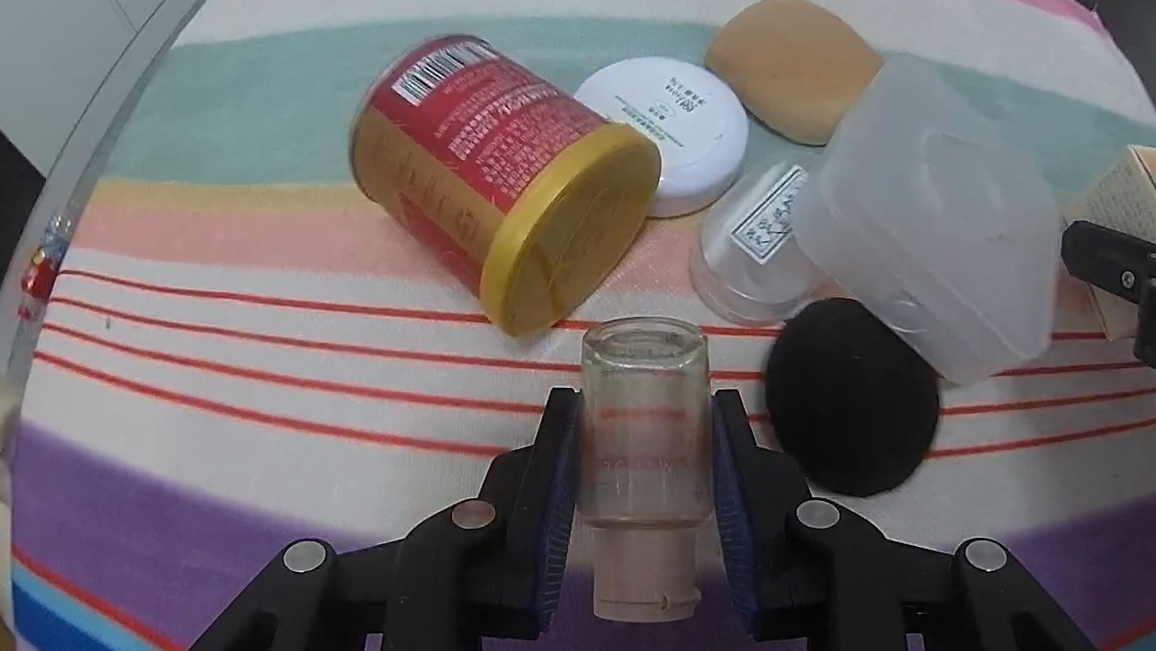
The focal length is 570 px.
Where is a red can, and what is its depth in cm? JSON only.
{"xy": [505, 187], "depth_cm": 11.1}
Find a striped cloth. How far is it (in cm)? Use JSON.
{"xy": [275, 380], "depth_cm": 13.9}
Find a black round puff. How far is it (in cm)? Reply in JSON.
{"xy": [855, 408], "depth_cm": 13.3}
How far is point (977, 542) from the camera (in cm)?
6.6
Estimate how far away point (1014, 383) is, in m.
0.152
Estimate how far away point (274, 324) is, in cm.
14.6
